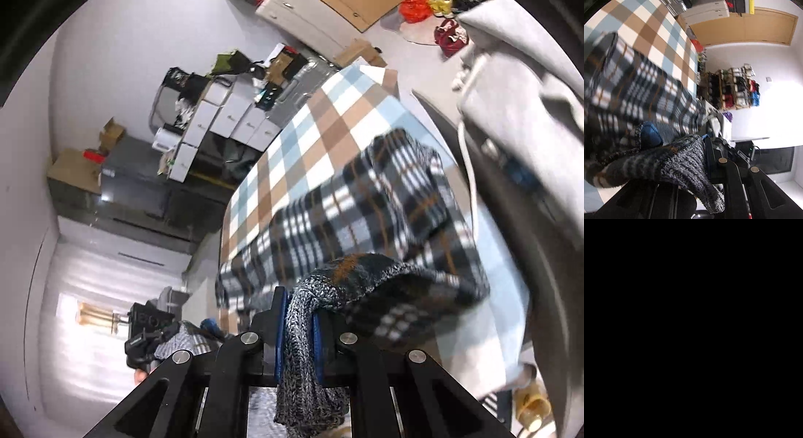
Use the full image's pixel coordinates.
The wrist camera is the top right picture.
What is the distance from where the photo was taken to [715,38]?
1736mm

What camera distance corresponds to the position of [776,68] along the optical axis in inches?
51.55

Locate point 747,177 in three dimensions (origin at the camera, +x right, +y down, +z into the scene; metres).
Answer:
(0.042, 0.053, 0.061)

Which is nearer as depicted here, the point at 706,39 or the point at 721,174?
the point at 721,174

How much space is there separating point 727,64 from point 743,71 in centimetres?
51.0

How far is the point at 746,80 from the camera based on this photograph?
1.226 meters

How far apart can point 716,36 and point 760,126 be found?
182.7 centimetres

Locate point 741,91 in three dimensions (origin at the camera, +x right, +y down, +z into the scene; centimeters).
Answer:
(61.1, -24.2, 123.4)

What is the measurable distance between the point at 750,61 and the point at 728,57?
42.4 cm

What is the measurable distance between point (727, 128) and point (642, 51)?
499mm

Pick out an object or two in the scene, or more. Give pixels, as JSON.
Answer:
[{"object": "checked bedcover", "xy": [652, 34]}]

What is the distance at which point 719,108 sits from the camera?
4.559 feet

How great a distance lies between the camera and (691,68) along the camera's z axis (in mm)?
457

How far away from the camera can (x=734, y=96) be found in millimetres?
1281

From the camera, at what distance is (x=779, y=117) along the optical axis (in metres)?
1.132

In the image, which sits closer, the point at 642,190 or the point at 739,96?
the point at 642,190

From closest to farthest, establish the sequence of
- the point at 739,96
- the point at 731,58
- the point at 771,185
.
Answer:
the point at 771,185
the point at 739,96
the point at 731,58

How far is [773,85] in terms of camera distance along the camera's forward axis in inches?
50.54
